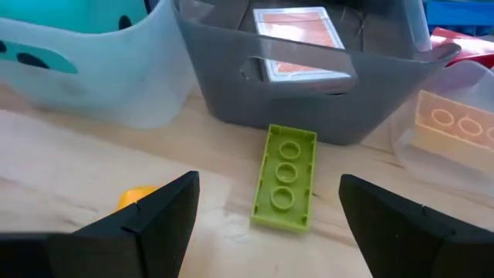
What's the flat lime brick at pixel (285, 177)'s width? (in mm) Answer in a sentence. The width across the flat lime brick at pixel (285, 177) works out to 32 mm.
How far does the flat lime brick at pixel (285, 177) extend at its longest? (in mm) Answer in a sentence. Lengthwise, the flat lime brick at pixel (285, 177) comes in at around 65 mm.
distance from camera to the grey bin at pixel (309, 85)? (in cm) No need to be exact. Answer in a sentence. The grey bin at pixel (309, 85) lies at roughly 14 cm from the camera.
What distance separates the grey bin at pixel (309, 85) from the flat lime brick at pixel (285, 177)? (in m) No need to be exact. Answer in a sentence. The distance from the grey bin at pixel (309, 85) to the flat lime brick at pixel (285, 177) is 0.06 m.
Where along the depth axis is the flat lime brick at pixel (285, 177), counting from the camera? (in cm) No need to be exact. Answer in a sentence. The flat lime brick at pixel (285, 177) lies at roughly 16 cm from the camera.
